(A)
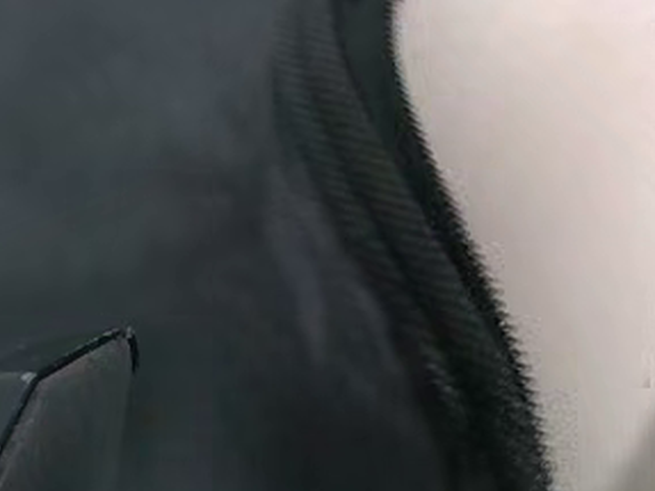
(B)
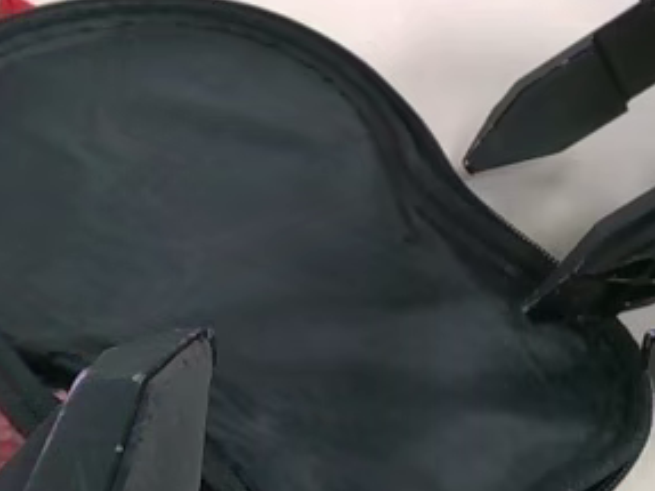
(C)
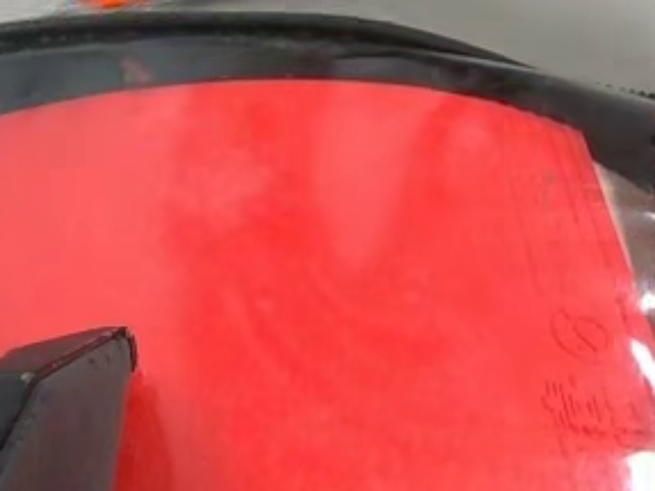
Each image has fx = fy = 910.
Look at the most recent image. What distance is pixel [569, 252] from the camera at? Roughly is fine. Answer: about 0.12 meters
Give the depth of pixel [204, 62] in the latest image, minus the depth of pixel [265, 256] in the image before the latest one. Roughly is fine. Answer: -0.11 meters
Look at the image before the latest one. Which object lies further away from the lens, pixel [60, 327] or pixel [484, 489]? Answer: pixel [60, 327]
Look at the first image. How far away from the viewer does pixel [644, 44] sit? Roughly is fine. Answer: about 0.13 meters
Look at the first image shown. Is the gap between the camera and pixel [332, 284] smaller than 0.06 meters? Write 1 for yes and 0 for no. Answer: 0
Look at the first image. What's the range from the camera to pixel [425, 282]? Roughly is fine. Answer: about 0.11 meters
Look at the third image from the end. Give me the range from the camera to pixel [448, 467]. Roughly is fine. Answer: about 0.10 meters
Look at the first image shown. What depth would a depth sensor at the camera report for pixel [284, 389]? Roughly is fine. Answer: about 0.11 meters
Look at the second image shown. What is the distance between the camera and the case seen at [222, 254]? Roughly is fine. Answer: about 0.26 meters
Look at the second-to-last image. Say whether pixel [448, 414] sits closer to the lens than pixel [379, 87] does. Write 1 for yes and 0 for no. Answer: 1
